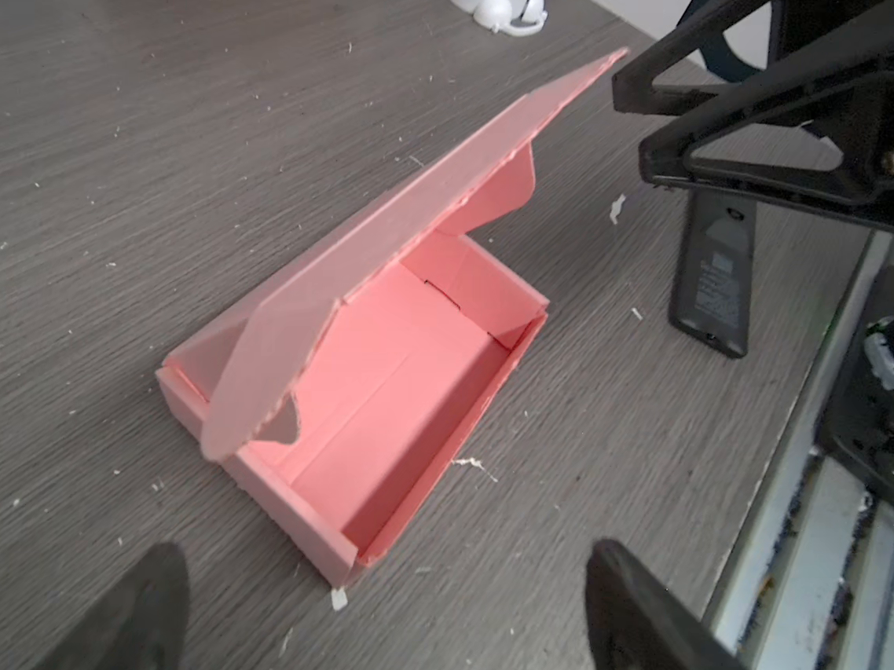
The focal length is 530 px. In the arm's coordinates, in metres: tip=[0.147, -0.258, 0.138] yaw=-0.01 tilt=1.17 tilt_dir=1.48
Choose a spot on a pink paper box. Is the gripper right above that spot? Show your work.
Pink paper box: at (338, 382)
Spot straight below the gripper: (309, 668)
Error right in the image: about 0.006 m
Error up in the image: about 0.109 m
Image right, in the arm's axes = (cos(yaw), sin(yaw)) = (cos(-0.01), sin(-0.01)) = (1.000, -0.010)
Image up, in the arm's axes = (-sin(yaw), cos(yaw)) = (0.010, 1.000)
Move = error right * image right + error up * image up = 0.006 * (1.000, -0.010) + 0.109 * (0.010, 1.000) = (0.007, 0.109) m
New position = tip + move = (0.147, -0.258) + (0.007, 0.109) = (0.154, -0.149) m
Length of the move = sqrt(0.007^2 + 0.109^2) = 0.109 m
Lined up (within 0.02 m)? 0.109 >= 0.02, so no
